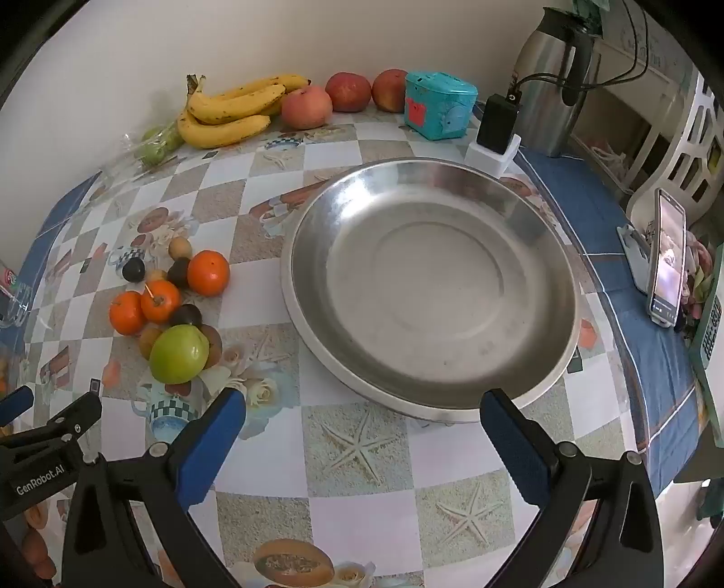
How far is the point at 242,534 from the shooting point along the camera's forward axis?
127mm

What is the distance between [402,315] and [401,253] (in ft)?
0.185

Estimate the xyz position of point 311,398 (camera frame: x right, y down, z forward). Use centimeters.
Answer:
(-3.2, 5.7, 17.3)

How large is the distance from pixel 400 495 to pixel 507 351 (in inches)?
4.96

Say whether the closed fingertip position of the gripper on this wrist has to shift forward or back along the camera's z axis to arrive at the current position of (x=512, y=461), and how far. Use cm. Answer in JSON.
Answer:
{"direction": "back", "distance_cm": 5.5}

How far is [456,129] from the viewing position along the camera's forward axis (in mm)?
302

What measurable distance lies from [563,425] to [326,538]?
7.31 inches

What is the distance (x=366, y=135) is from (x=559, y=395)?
36.2cm

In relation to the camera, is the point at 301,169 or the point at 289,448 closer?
the point at 289,448

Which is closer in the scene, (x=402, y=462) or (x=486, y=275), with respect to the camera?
(x=402, y=462)

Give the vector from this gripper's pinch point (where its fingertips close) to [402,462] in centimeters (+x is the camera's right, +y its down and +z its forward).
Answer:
(2.5, 5.8, 2.5)

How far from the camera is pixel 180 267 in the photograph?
7.85 inches

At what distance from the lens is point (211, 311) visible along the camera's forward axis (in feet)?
0.666

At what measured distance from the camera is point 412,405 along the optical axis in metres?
0.139

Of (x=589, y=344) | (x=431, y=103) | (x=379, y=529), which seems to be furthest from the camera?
(x=431, y=103)

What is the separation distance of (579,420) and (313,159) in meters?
0.372

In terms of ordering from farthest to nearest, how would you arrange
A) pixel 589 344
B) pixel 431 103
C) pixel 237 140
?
pixel 237 140
pixel 431 103
pixel 589 344

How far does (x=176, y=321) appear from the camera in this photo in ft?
0.594

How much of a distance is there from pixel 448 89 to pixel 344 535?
1.426 ft

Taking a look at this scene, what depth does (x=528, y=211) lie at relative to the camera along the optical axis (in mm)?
213

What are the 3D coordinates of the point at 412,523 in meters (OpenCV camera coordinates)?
(0.032, 0.132, 0.135)

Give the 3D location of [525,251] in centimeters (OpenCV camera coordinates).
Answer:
(15.1, -5.5, 21.9)

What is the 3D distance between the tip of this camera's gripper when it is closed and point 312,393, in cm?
5.8

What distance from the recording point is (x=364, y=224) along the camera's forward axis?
0.236 metres

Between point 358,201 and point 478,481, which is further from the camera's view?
point 358,201

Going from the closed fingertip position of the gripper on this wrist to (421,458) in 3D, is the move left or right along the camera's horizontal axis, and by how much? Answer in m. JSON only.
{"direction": "right", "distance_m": 0.037}

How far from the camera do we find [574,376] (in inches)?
6.79
